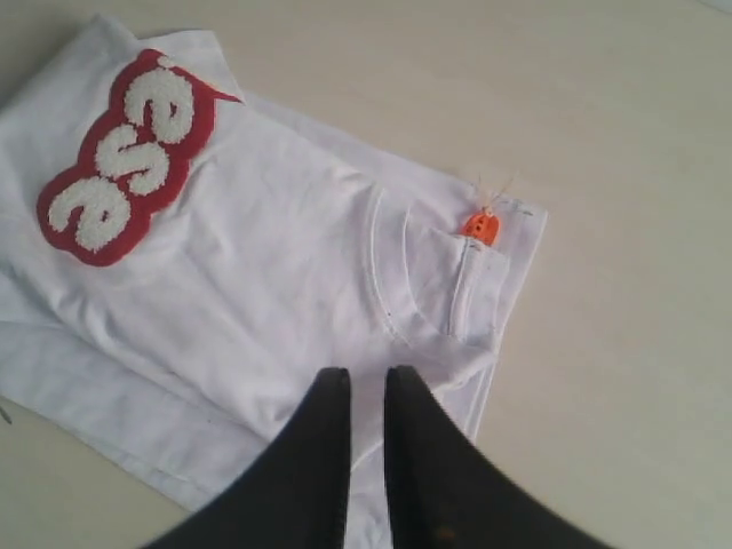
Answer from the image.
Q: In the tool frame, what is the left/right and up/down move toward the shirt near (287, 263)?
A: Left 4.3 cm; down 4.4 cm.
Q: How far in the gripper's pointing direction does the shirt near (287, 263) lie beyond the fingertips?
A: 19.8 cm.
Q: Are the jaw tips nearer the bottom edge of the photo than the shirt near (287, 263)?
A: Yes.
